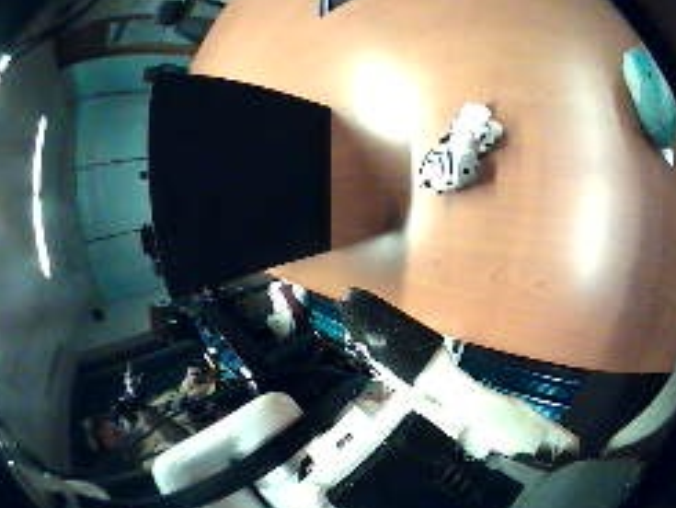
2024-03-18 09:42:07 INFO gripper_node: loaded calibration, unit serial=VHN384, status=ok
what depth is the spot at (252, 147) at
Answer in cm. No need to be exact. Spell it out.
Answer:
twenty-four centimetres
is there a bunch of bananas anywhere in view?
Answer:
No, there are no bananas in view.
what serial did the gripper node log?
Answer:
The logged serial is VHN384.
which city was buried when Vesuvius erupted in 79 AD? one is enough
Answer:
Pompeii was buried by the eruption.
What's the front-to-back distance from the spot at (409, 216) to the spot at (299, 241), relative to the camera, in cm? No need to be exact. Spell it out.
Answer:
five centimetres
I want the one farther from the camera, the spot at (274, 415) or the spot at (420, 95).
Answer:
the spot at (420, 95)
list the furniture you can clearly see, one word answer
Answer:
Table
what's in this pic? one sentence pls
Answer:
A fisheye view of a wooden tabletop with a small white object with dark markings, a big black box-like shape, something teal at the edge, and robot hardware along the bottom.
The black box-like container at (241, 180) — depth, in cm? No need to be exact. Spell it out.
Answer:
twenty-four centimetres
